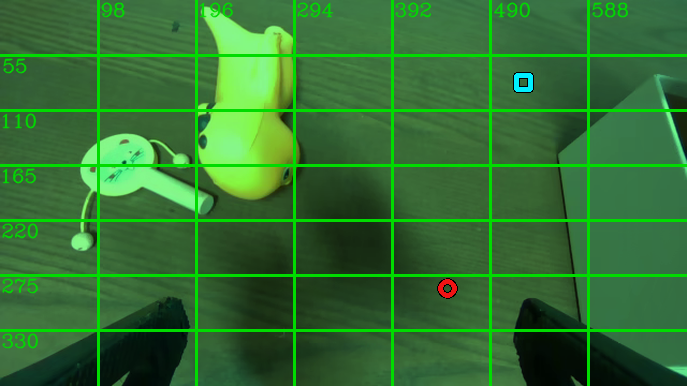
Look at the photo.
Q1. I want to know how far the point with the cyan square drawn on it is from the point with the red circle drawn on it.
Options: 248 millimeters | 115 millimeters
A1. 248 millimeters

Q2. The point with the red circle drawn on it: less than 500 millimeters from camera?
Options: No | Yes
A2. Yes

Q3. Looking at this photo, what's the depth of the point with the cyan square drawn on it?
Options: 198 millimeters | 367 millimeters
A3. 367 millimeters

